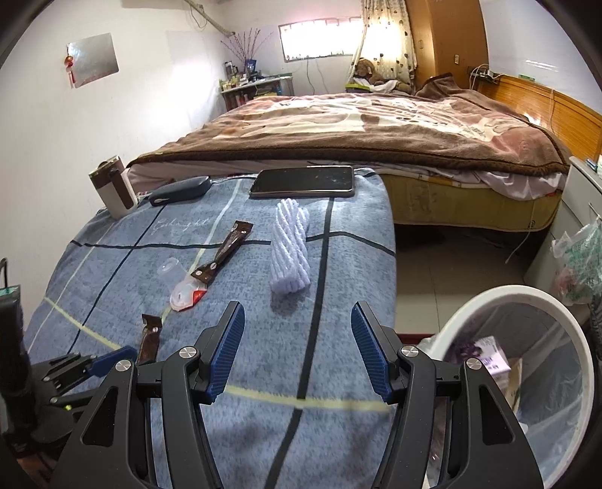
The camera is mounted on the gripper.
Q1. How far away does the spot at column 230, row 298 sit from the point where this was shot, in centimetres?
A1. about 21.0 centimetres

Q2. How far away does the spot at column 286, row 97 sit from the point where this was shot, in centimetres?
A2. about 162.0 centimetres

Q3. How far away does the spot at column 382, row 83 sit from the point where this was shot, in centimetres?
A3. about 176.4 centimetres

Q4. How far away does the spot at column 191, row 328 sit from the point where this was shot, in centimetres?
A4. about 19.3 centimetres

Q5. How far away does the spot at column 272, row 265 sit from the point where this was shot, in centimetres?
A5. about 20.3 centimetres

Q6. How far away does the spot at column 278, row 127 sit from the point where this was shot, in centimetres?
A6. about 86.2 centimetres

